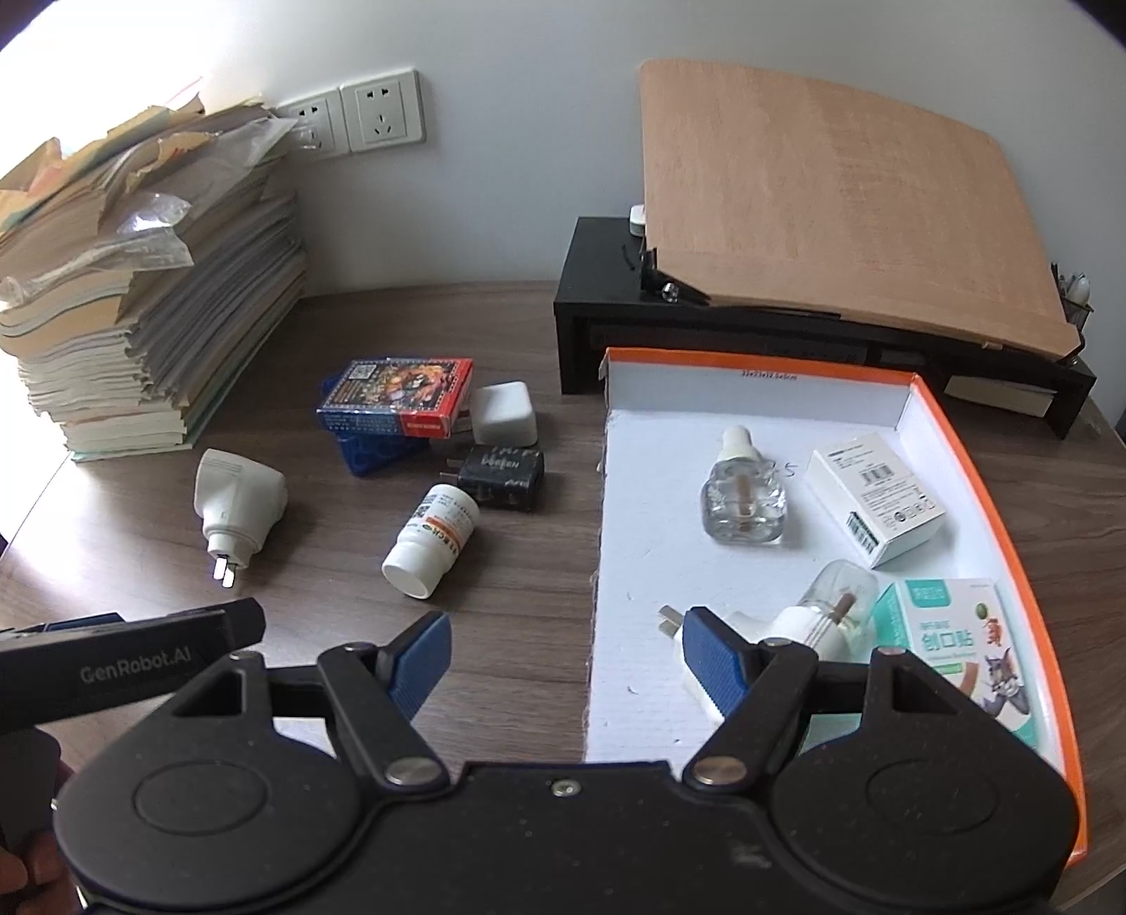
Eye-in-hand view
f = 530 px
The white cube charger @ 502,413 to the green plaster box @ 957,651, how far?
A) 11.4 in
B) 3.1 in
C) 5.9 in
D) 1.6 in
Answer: A
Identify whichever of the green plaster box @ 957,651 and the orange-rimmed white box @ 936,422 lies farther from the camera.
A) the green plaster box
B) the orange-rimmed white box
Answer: B
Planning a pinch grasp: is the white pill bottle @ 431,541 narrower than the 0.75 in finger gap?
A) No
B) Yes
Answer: A
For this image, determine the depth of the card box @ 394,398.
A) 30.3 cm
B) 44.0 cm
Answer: A
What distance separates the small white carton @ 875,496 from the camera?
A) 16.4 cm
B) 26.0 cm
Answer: B
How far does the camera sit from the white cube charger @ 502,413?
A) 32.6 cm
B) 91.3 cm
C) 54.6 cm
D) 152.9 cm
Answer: A
